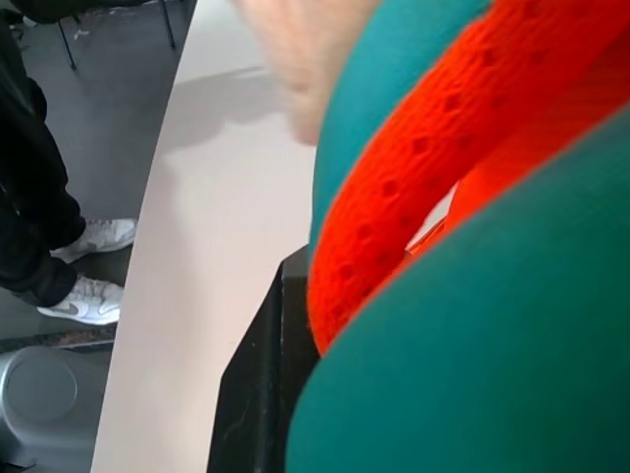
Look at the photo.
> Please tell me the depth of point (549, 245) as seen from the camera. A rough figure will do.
5 cm
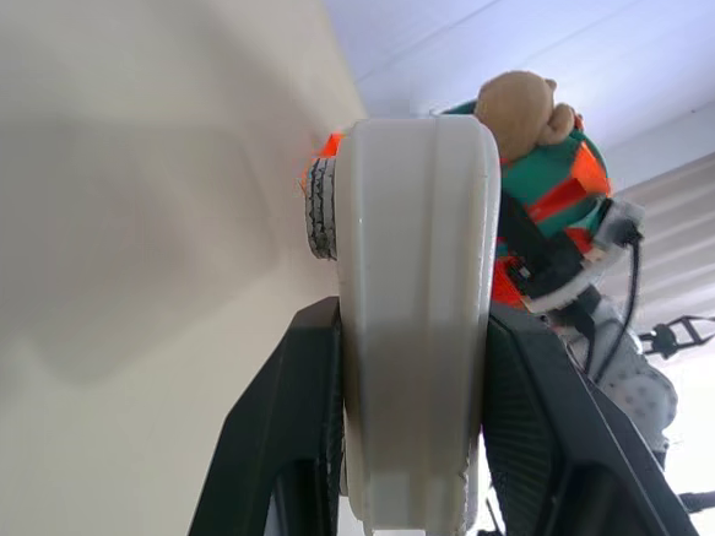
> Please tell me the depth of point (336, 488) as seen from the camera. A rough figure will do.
7 cm
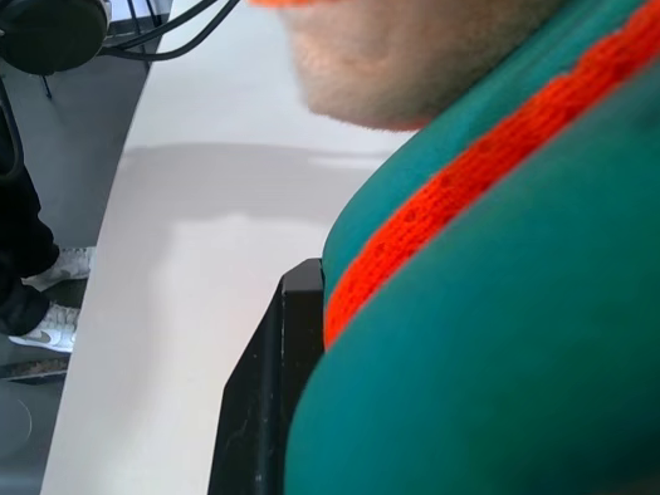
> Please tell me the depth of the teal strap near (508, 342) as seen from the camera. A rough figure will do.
5 cm
